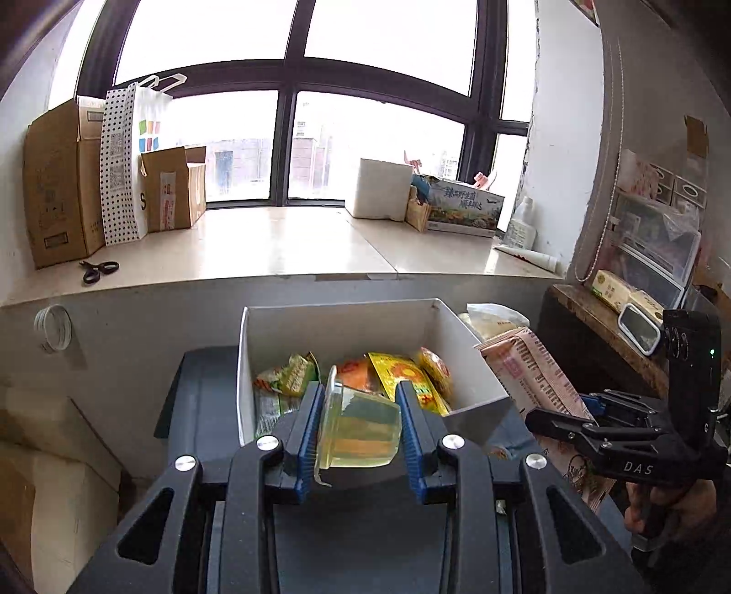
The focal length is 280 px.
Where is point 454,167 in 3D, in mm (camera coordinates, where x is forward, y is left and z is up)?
(992, -389, 611)

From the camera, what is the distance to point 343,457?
0.101 m

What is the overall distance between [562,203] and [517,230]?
0.175 metres

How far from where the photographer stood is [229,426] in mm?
322

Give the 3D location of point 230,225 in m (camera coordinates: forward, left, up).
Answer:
(0.621, 0.321, 0.226)

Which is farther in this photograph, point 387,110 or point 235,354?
point 387,110

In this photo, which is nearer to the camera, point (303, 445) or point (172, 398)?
point (303, 445)

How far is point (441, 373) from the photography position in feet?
1.150

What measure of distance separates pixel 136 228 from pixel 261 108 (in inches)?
21.36

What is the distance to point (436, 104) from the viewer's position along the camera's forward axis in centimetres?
78.1

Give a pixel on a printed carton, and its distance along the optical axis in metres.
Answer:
(466, 206), 0.779 metres

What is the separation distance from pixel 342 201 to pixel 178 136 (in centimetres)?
63.7

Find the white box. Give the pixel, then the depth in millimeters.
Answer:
(338,329), 399 millimeters

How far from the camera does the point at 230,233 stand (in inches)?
22.33

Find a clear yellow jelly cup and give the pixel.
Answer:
(359, 432)

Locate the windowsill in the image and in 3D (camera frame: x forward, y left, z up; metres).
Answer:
[274,247], at (0.516, 0.165, 0.134)

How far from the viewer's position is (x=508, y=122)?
2.450ft

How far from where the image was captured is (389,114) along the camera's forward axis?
31.79 inches

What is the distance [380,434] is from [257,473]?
0.056 metres

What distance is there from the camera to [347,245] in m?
0.565

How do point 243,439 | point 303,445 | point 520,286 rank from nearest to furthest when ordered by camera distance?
point 303,445, point 243,439, point 520,286
